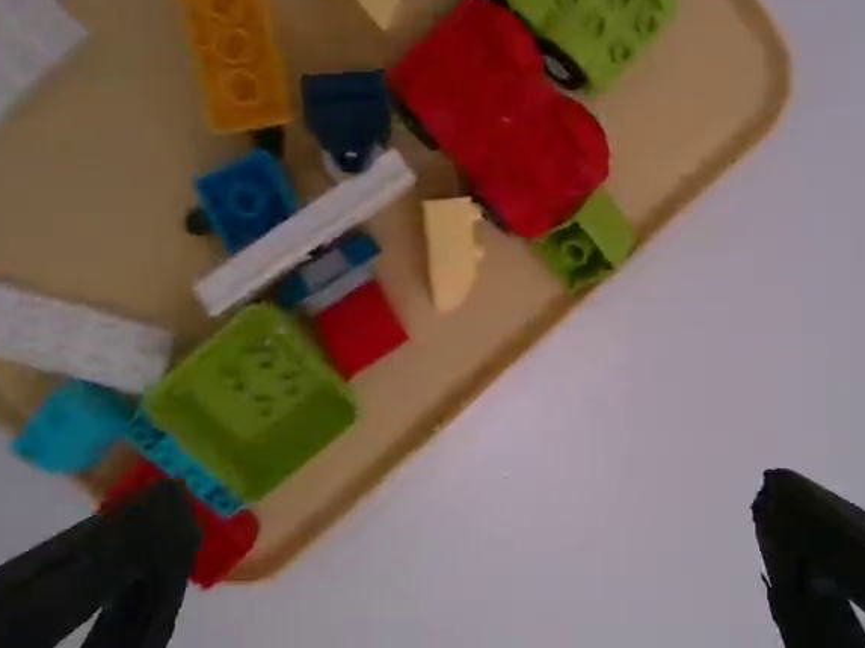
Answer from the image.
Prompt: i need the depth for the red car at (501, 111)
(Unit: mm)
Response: 246 mm

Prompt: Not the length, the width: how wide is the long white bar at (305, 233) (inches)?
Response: 0.7 in

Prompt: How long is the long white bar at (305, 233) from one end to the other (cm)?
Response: 9.8 cm

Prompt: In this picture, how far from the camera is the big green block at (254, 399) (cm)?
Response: 24.5 cm

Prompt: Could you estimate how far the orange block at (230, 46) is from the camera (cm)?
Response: 23.0 cm

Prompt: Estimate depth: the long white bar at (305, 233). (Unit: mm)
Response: 232 mm

